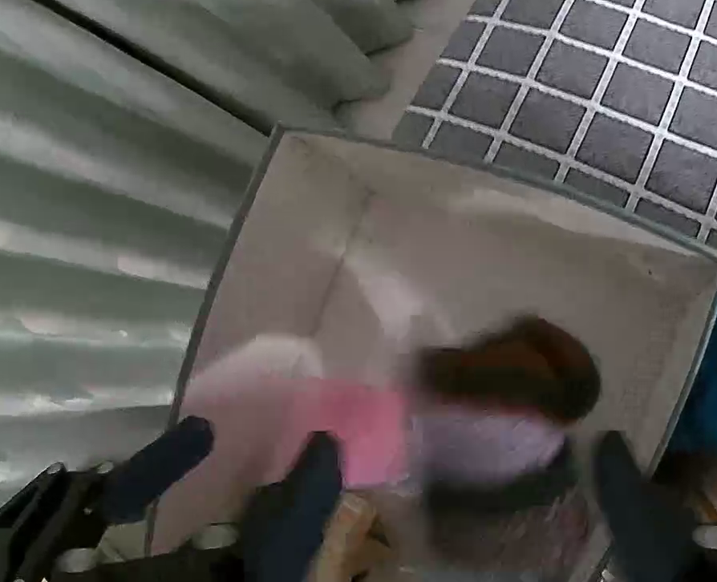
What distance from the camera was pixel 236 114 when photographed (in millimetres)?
780

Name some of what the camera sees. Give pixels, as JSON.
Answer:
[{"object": "blurred brown-and-lilac soft toy", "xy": [508, 396]}]

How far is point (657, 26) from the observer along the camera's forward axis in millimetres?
233

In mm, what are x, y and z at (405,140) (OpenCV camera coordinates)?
(27, -96, 306)

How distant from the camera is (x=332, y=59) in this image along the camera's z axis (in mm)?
848

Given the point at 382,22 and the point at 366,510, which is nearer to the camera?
the point at 366,510

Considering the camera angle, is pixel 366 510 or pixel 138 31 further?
pixel 138 31

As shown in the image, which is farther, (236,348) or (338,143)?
(236,348)

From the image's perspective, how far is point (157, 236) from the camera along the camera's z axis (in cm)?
79.5

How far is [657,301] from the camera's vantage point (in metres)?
0.21

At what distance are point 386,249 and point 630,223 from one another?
166 mm

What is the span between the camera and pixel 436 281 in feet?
0.91

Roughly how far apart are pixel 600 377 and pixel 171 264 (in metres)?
0.75

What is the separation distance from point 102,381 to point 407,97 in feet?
2.62

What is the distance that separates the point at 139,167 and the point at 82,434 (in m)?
0.51

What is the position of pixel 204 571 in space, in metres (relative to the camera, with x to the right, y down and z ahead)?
(-0.030, 0.049, 0.076)

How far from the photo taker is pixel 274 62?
2.658ft

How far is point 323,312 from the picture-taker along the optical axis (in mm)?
312
